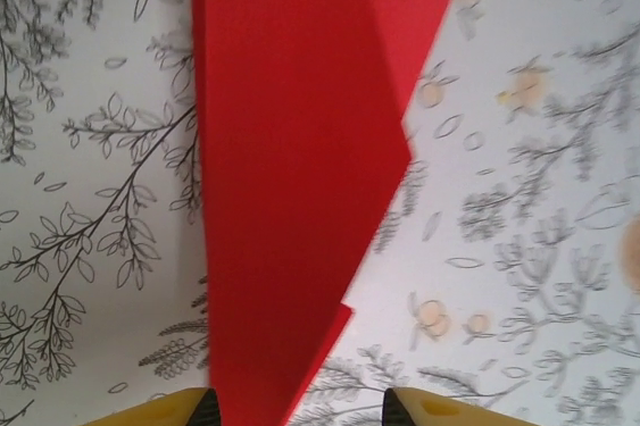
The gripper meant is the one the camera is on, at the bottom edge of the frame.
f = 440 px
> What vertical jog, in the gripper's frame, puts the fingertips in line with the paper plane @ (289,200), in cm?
up 2.7 cm
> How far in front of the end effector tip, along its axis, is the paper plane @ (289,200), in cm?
approx. 5.3 cm
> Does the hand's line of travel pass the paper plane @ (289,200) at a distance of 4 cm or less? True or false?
true
